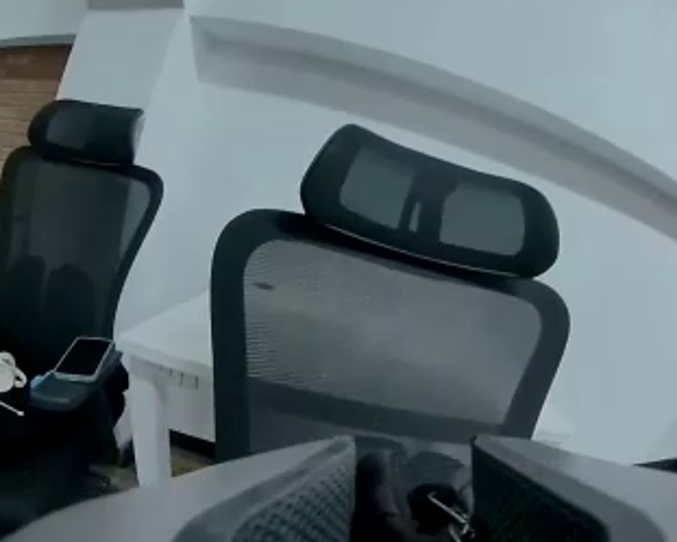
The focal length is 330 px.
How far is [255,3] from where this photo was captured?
76.2cm

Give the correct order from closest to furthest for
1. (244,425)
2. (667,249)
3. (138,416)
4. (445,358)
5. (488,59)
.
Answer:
(244,425) < (445,358) < (138,416) < (488,59) < (667,249)

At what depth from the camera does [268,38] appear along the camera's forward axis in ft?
2.739

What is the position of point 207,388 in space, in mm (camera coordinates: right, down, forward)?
(-199, 173, 475)

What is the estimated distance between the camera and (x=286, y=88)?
92.9 cm

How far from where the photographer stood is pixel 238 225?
15.67 inches

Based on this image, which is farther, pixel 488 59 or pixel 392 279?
pixel 488 59

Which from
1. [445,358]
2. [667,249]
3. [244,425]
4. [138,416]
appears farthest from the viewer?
[667,249]

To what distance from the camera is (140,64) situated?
0.784m

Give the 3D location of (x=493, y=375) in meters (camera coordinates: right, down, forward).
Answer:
(0.229, 0.160, 0.443)

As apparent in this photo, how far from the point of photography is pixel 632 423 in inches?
39.35

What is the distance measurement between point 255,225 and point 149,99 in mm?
689

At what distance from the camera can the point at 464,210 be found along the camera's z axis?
17.23 inches

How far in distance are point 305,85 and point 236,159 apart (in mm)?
300

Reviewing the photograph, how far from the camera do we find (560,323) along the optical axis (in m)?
0.431

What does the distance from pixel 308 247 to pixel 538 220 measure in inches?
12.39

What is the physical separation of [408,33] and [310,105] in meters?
0.344

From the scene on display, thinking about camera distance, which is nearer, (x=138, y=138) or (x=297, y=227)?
(x=297, y=227)

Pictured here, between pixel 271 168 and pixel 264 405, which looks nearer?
pixel 264 405

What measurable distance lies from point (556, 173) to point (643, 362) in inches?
35.22

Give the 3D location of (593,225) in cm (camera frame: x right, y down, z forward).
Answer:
(86.0, -16.7, 90.6)

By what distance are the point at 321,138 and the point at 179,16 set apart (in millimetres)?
535

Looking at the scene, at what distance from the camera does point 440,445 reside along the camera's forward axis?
441 millimetres
